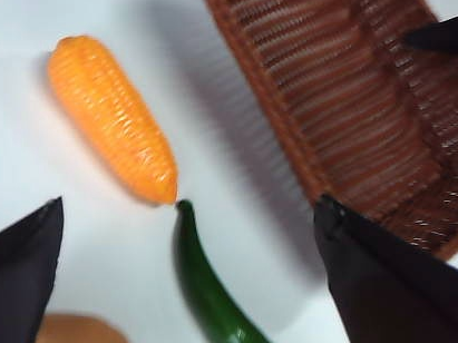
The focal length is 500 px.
**Question:** Turning the photo 90 degrees so its left edge becomes the bottom, would the corn be above or below the gripper?
**Answer:** below

**Question:** Viewed from the camera, which direction does the cucumber move if it trades places with the corn: left or right?
**Answer:** left

**Question:** If you crop this photo from the top edge downward, is the corn the last of the two to be cut away, compared with the cucumber?
**Answer:** no

**Question:** If the photo were flipped upside down, which of the cucumber or the corn would end up nearer the bottom edge?
**Answer:** the corn

